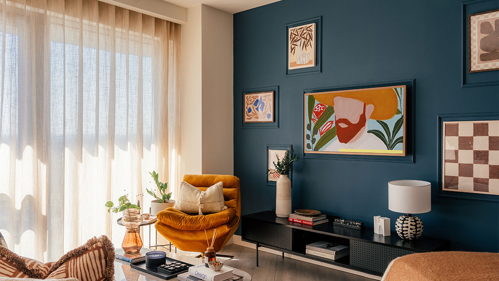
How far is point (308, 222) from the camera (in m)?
3.527
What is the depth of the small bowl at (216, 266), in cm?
214.1
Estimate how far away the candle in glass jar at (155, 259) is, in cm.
236.3
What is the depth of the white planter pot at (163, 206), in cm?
394.3
